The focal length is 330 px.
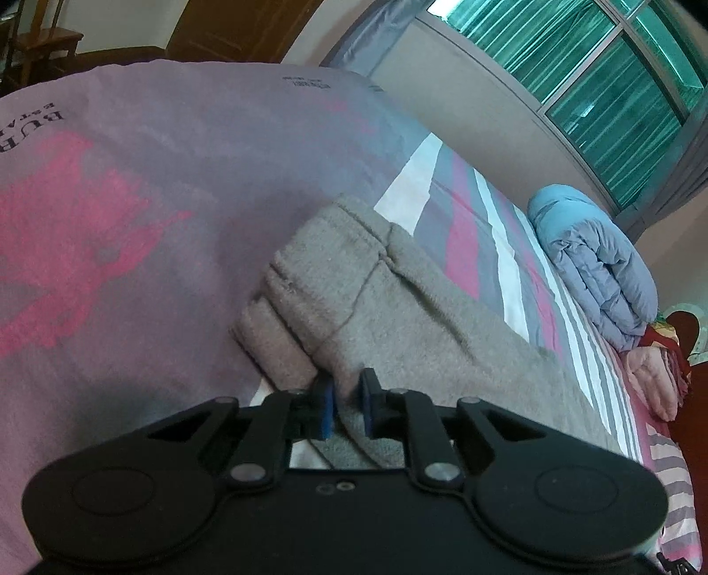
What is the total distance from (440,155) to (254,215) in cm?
71.7

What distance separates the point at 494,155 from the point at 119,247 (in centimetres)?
167.4

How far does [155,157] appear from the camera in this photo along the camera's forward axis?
0.603 feet

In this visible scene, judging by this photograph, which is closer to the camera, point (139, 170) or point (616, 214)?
point (139, 170)

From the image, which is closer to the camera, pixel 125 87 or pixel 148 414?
pixel 148 414

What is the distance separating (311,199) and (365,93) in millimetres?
698

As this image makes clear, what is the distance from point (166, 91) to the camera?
0.235 m

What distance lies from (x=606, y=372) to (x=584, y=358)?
0.506 ft

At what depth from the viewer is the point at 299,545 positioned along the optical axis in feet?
0.132

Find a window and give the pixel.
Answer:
(597, 79)

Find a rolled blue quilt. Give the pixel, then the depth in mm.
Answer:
(593, 261), 760 mm

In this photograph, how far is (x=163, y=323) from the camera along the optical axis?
0.130 meters

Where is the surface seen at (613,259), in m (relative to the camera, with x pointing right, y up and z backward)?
(0.786, 0.113, -0.729)

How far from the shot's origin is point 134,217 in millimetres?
149

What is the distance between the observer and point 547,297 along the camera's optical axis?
534 millimetres

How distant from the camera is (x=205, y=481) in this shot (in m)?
0.052

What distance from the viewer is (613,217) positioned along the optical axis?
140.6cm

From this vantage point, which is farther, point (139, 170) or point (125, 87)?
point (125, 87)

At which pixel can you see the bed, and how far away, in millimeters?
(132, 186), 158 millimeters

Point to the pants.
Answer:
[367, 291]

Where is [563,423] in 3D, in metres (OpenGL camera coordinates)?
(0.213, -0.125, -0.256)
